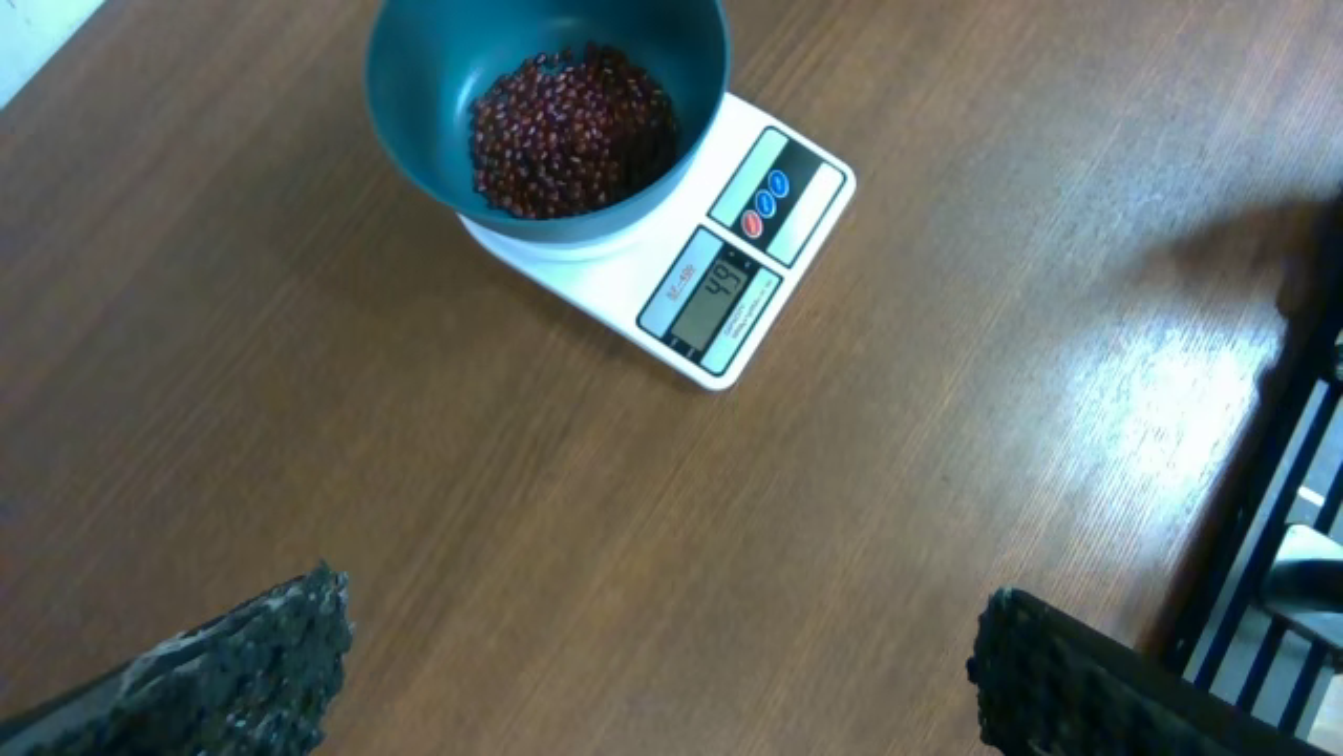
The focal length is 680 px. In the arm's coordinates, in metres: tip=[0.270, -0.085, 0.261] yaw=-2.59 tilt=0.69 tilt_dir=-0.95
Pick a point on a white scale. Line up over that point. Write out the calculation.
White scale: at (758, 232)
Where the gripper would land: (697, 562)
Offset right in the image ~ 0.033 m
Offset up in the image ~ 0.180 m
Image right, in the arm's axes = (cos(yaw), sin(yaw)) = (cos(-2.59), sin(-2.59)) = (-0.852, -0.524)
Image up, in the arm's axes = (-sin(yaw), cos(yaw)) = (0.524, -0.852)
Move = offset right * image right + offset up * image up = 0.033 * (-0.852, -0.524) + 0.180 * (0.524, -0.852) = (0.066, -0.171) m
New position = tip + move = (0.270, -0.085) + (0.066, -0.171) = (0.336, -0.256) m
Length of the move = sqrt(0.066**2 + (-0.171)**2) = 0.183 m
Lined up before the move (within 0.02 m)? 0.183 >= 0.02, so no
